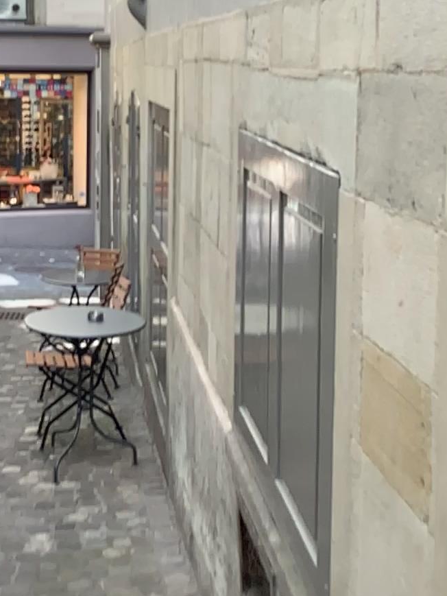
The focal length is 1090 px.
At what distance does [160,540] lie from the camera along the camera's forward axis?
4.36 m

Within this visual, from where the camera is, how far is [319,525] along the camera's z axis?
2128 mm

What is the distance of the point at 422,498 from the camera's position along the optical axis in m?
1.54

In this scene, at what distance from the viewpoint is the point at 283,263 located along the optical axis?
246 centimetres

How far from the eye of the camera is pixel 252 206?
2.85 meters

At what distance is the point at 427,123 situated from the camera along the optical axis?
1.48m

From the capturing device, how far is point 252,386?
2.85 m

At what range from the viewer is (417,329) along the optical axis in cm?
155

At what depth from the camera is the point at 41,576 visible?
405cm
